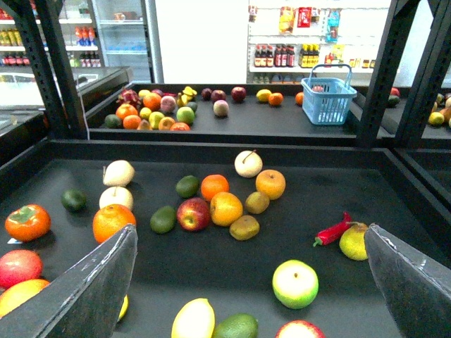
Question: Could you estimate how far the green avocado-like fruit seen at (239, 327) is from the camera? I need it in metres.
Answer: 0.443 m

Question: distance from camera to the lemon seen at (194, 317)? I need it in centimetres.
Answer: 44.6 cm

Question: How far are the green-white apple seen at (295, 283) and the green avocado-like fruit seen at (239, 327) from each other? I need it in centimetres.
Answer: 12.6 cm

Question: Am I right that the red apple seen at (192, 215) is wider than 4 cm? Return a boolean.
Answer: true

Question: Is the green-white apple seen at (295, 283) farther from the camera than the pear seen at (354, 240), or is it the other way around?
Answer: the pear

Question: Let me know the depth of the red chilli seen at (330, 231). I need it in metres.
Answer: 0.657 m

